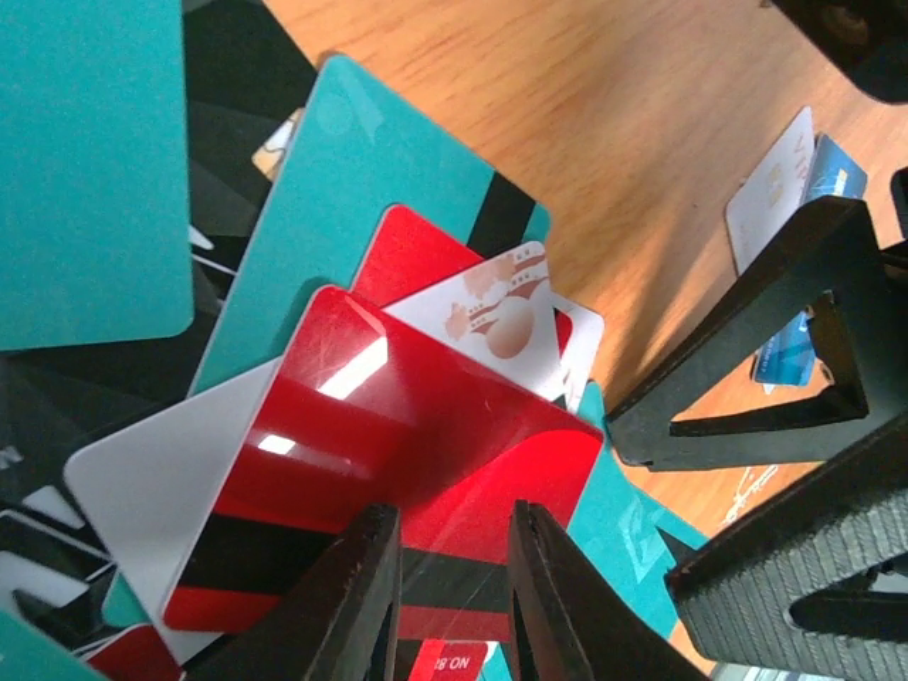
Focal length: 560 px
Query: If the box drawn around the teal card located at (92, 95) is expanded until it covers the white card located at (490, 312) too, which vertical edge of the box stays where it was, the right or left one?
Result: left
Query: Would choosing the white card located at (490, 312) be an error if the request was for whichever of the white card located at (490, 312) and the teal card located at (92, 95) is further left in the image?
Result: yes
